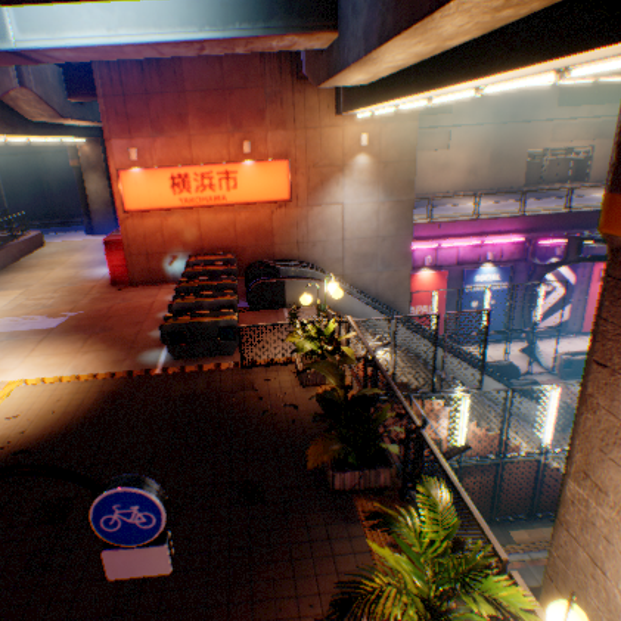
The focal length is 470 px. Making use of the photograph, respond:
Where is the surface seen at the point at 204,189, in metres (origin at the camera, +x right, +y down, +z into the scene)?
(-4.31, -4.83, 18.60)

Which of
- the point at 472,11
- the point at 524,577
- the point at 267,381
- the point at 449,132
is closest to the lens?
the point at 472,11

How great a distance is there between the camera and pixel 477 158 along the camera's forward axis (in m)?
45.5

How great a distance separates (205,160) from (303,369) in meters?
11.4

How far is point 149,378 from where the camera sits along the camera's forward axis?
11.7m

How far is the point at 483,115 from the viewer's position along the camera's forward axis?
4430 centimetres

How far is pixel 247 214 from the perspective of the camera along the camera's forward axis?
19391 millimetres

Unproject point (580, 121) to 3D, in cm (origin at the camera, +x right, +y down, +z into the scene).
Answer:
(2441, -1727, 4591)

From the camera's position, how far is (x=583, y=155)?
155ft

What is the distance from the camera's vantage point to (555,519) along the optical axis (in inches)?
213

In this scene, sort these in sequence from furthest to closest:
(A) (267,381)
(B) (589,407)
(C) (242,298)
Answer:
(C) (242,298), (A) (267,381), (B) (589,407)

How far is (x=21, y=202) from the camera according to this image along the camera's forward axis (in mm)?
41077

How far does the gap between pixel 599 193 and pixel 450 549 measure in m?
45.3

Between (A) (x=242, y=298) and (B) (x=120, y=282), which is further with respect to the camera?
(B) (x=120, y=282)

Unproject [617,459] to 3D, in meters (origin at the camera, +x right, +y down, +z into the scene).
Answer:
(2.71, 1.33, 4.45)

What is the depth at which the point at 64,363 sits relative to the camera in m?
12.6

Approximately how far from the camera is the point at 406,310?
22.0 meters

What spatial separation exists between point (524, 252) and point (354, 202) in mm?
11723

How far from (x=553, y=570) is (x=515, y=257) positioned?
918 inches

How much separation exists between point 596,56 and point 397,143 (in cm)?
1392

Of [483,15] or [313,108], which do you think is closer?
[483,15]

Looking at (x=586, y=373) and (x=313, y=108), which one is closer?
(x=586, y=373)

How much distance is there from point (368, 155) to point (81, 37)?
11.8 m
